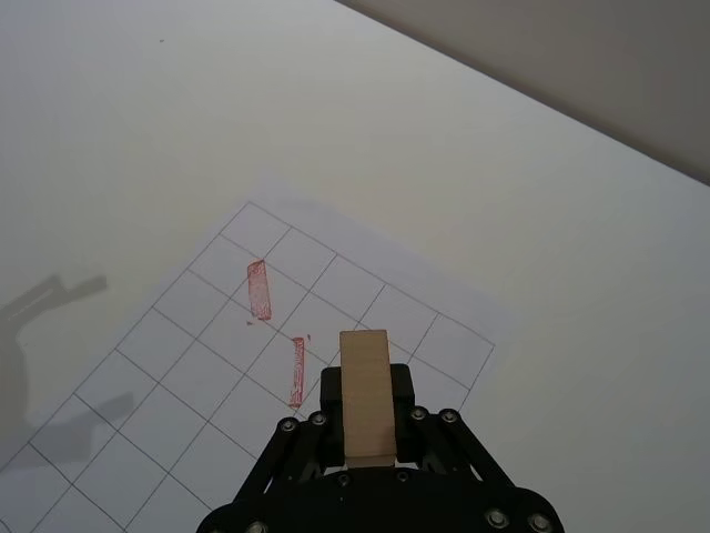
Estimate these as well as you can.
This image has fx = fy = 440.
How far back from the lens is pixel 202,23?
roughly 394 mm

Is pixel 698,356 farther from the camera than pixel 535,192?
no

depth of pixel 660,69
roughly 273 mm

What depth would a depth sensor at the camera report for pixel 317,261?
roughly 289 mm

